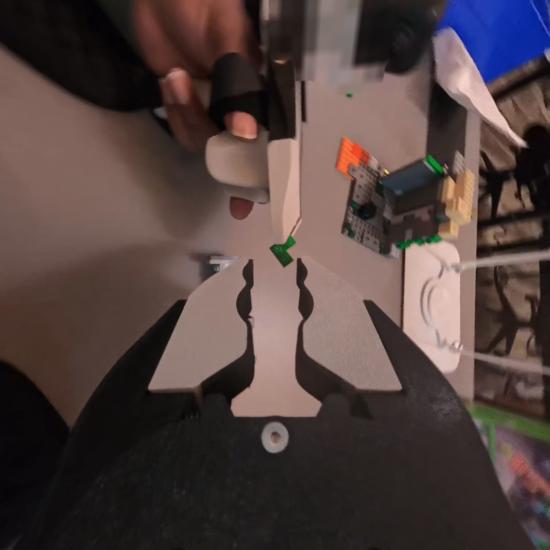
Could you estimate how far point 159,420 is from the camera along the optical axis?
2.20 inches

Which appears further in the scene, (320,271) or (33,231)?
(33,231)

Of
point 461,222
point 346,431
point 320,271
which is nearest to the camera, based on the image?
point 346,431

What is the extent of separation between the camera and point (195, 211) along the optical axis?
21.5 cm

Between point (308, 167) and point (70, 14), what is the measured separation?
226 millimetres

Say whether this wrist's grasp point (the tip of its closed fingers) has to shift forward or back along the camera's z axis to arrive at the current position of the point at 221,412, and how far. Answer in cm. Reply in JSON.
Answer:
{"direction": "back", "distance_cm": 8.7}

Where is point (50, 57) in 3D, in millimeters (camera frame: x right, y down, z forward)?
(-155, -151, 160)

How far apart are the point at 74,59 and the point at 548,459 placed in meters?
0.643

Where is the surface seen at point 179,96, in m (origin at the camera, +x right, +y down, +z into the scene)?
(-0.059, -0.110, 0.142)

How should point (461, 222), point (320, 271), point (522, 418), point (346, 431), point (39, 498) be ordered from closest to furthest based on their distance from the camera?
point (346, 431), point (320, 271), point (39, 498), point (461, 222), point (522, 418)

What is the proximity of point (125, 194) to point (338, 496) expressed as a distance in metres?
0.225

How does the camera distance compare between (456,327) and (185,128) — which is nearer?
(185,128)

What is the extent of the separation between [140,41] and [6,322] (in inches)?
7.91

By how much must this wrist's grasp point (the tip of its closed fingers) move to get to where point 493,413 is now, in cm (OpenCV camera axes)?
(34.9, 22.9, 22.4)

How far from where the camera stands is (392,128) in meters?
0.368

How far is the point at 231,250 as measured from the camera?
0.753 ft

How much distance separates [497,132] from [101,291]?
366.2 cm

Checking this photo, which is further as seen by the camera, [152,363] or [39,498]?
[39,498]

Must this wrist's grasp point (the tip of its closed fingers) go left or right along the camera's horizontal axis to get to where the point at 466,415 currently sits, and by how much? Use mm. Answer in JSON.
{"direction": "right", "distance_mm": 47}

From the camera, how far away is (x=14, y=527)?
136 mm

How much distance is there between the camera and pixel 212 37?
131 millimetres

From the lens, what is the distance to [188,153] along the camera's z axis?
21.4 cm

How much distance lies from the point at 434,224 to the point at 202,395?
0.322 meters

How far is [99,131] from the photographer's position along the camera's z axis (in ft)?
0.599

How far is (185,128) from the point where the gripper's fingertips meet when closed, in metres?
0.116

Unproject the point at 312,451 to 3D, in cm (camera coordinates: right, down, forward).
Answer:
(0.8, 3.6, 4.7)

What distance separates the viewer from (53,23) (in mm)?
158
